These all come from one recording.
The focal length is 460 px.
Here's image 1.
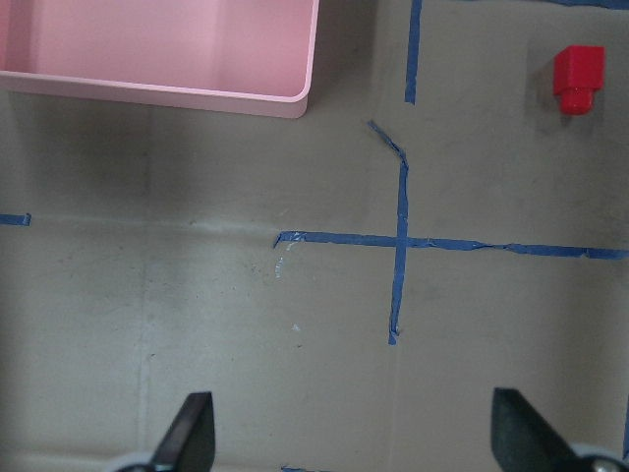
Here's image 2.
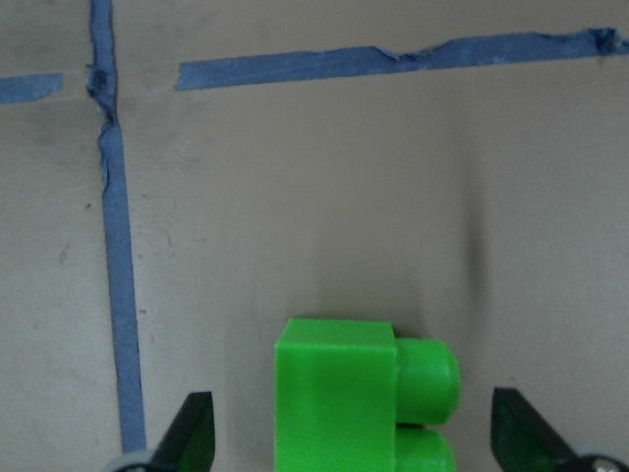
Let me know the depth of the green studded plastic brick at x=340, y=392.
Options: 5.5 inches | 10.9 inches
5.5 inches
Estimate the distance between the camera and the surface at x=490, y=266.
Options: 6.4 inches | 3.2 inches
6.4 inches
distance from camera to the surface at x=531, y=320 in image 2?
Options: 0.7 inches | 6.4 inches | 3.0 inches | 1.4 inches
6.4 inches
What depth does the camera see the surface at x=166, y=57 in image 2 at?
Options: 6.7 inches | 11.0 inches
6.7 inches
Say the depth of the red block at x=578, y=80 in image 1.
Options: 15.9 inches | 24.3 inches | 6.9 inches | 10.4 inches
15.9 inches
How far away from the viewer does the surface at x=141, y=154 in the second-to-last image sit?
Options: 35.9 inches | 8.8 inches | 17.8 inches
17.8 inches
